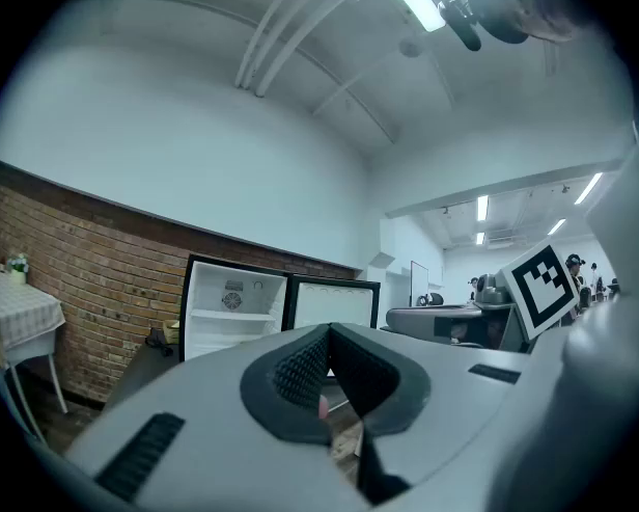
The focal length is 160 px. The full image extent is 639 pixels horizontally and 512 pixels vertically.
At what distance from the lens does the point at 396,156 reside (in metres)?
1.790

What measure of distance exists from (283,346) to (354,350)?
39 millimetres

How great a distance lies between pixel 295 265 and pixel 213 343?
34.03 inches

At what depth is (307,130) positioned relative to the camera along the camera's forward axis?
1427 mm

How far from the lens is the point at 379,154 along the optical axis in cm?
205.0

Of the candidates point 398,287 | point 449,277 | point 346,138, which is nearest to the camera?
point 346,138

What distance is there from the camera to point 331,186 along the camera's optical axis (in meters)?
1.586

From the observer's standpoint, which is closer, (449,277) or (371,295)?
(371,295)

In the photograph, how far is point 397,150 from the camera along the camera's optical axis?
1.784m

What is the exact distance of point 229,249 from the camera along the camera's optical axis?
1.025 m

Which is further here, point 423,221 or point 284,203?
point 423,221

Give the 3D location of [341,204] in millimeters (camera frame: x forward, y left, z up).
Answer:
(1669, -246, 576)

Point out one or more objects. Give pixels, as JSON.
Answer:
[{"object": "fridge", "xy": [230, 310]}]

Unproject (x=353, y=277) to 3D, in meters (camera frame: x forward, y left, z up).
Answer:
(1.850, -0.405, -0.264)

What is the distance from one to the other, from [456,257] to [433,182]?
470.5 centimetres

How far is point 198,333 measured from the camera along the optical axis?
60.8 centimetres

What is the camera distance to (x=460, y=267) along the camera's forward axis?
4236 millimetres

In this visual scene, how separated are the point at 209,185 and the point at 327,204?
1.048 meters
